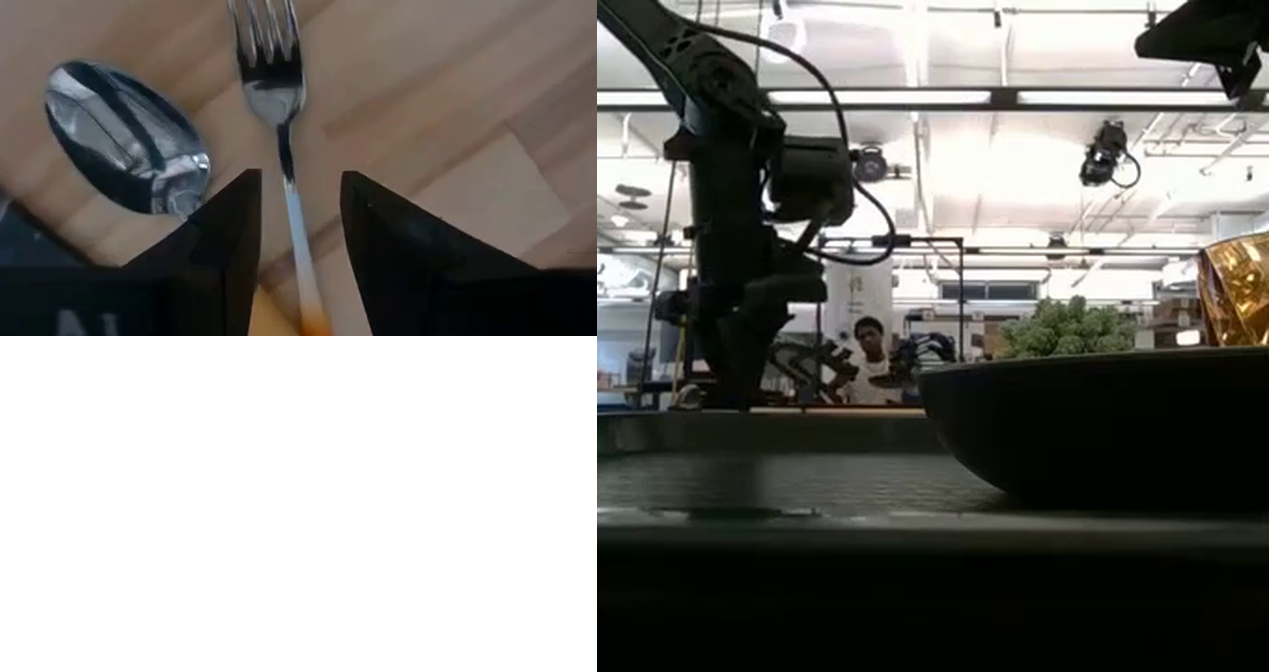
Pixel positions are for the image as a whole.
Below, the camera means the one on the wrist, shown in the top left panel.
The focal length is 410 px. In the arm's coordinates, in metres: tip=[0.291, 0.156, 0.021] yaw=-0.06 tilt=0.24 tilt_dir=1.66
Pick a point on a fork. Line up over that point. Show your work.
Fork: pixel (274, 106)
Spot straight below the gripper: (303, 168)
Gap right in the picture ≈ -0.009 m
Gap up in the picture ≈ 0.021 m
Picture right, in the arm's axes = (cos(yaw), sin(yaw)) = (cos(-0.06), sin(-0.06)) = (0.998, -0.060)
Picture up, in the arm's axes = (-sin(yaw), cos(yaw)) = (0.060, 0.998)
Move = gap right × picture right + gap up × picture up = -0.009 × (0.998, -0.060) + 0.021 × (0.060, 0.998) = (-0.008, 0.021) m
New position = tip + move = (0.291, 0.156) + (-0.008, 0.021) = (0.283, 0.177) m
Length of the move = √((-0.008)² + 0.021²) = 0.022 m
Lined up already (within 0.02 m)? 0.022 ≥ 0.02, so no
